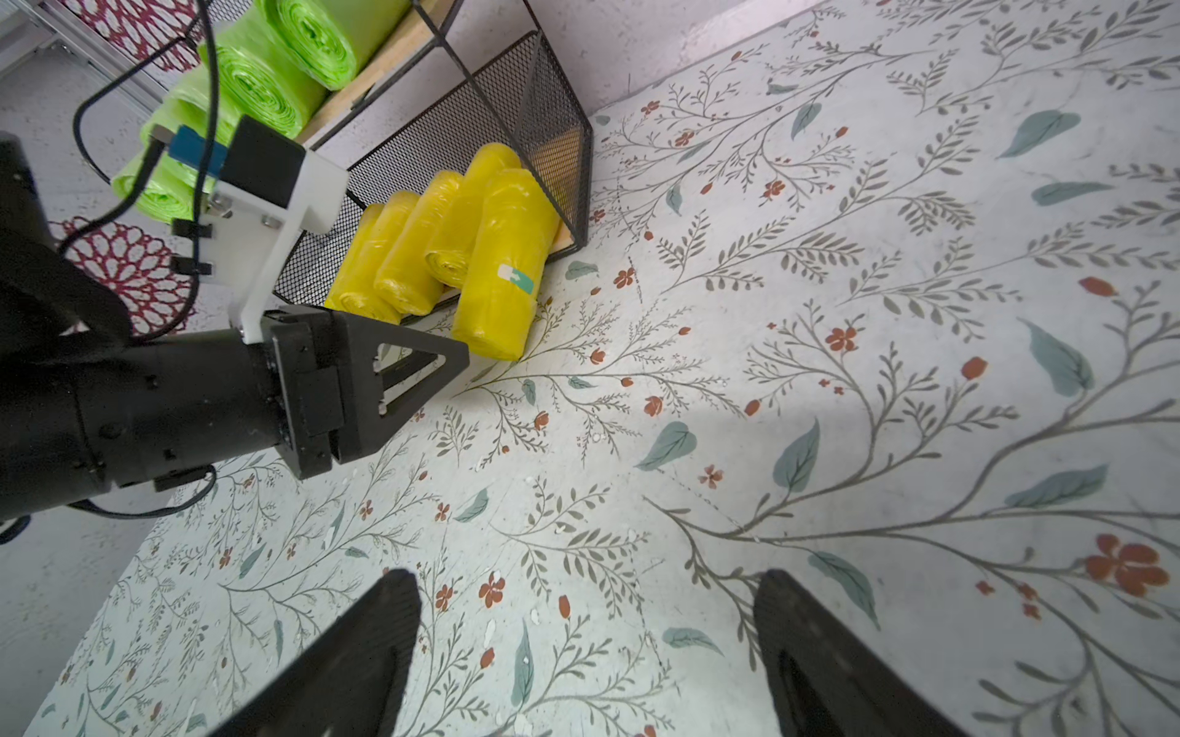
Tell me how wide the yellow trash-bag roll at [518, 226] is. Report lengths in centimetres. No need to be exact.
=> 5 cm
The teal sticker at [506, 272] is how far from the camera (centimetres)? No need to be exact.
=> 30 cm
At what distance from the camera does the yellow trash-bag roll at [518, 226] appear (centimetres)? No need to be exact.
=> 31 cm
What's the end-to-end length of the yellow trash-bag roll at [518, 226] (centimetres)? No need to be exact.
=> 14 cm
